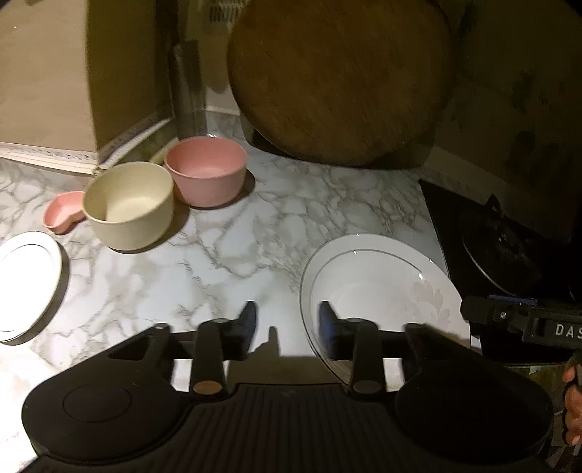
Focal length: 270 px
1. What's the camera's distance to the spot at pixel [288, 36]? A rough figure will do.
~31cm
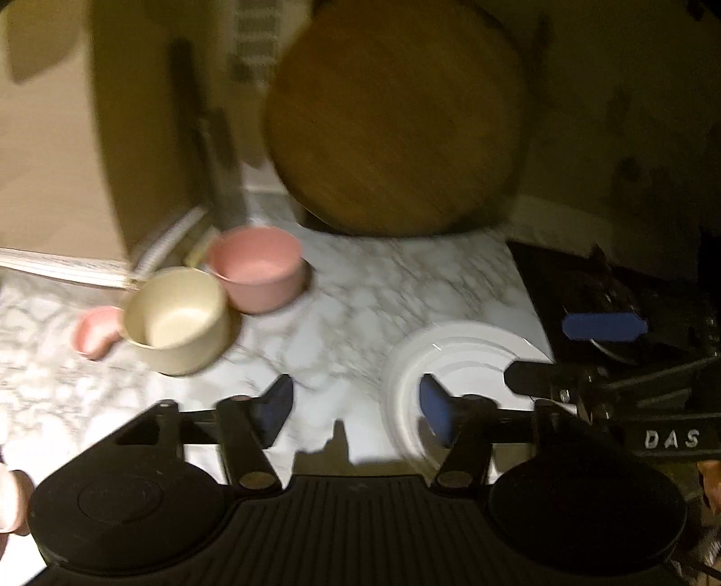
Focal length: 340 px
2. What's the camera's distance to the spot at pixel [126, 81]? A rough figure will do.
~22cm
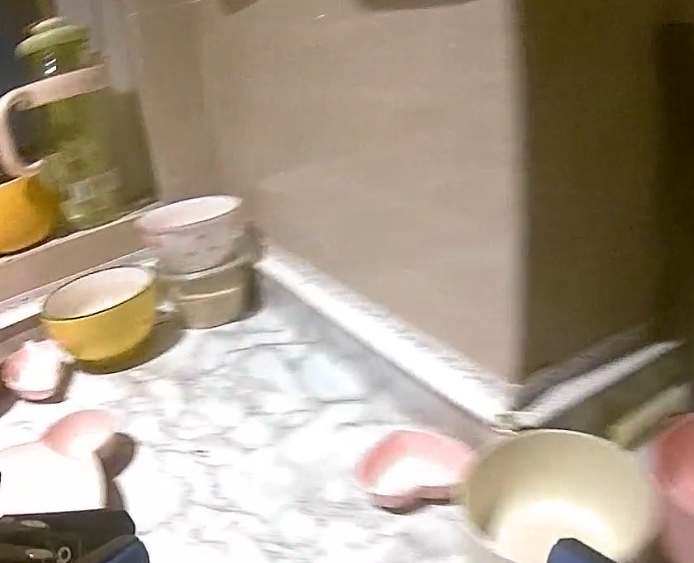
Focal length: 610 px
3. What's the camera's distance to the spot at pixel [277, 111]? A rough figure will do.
~56cm
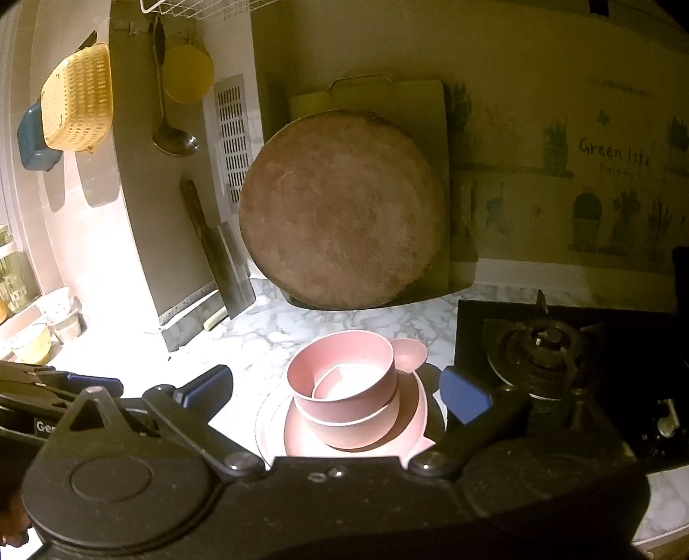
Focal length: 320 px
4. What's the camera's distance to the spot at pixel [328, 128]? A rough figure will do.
~48cm
